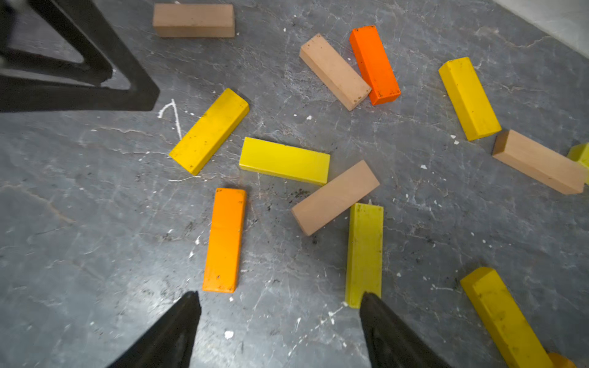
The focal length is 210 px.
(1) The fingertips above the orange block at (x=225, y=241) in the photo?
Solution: No.
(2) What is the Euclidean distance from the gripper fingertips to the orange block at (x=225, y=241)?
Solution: About 11.0 cm from the orange block at (x=225, y=241).
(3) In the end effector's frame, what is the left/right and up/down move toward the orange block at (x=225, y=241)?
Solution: The gripper should go 5.5 cm left and 4.1 cm down.
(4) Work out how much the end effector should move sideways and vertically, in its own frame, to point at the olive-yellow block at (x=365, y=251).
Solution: Shift 7.6 cm right and 5.3 cm down.
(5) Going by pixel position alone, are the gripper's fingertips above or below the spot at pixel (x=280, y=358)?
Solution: The gripper's fingertips appear above the spot at pixel (x=280, y=358) in the shot.
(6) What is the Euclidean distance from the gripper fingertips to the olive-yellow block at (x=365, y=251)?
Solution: About 12.7 cm from the olive-yellow block at (x=365, y=251).
